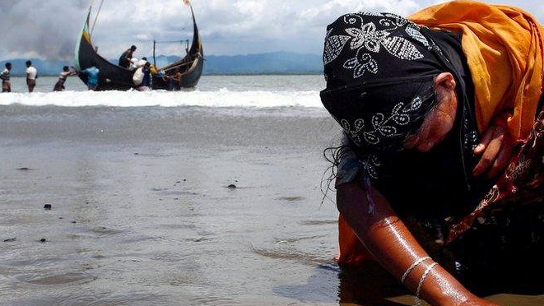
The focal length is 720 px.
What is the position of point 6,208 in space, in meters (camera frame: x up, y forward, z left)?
(-0.29, 3.72, 1.37)

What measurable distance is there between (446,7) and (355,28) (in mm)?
432

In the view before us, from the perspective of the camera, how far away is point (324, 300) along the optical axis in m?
2.20

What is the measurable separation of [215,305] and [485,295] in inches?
32.7

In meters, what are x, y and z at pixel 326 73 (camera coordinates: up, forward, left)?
(0.21, 1.91, -0.14)

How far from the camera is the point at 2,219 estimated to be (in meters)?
3.43

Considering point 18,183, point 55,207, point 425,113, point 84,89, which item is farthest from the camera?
point 84,89

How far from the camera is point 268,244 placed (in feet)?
9.63

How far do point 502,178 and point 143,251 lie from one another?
1.43m

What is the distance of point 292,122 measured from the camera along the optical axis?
33.7ft

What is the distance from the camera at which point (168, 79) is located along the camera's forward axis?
28.2 m

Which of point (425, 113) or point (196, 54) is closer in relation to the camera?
point (425, 113)

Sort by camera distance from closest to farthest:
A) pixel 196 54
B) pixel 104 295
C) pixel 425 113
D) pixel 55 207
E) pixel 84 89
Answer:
pixel 425 113
pixel 104 295
pixel 55 207
pixel 196 54
pixel 84 89

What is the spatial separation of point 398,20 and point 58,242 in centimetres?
175

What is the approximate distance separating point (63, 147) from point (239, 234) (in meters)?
4.46

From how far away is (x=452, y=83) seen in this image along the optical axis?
6.03 ft

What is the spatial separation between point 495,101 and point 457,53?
0.53ft

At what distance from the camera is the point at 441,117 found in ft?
6.08

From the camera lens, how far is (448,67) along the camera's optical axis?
6.08ft

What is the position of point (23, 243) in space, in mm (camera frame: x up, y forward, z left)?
(-367, 2911, 1003)

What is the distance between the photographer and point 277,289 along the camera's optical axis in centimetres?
232

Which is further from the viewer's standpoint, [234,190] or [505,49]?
[234,190]

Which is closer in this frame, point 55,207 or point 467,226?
point 467,226
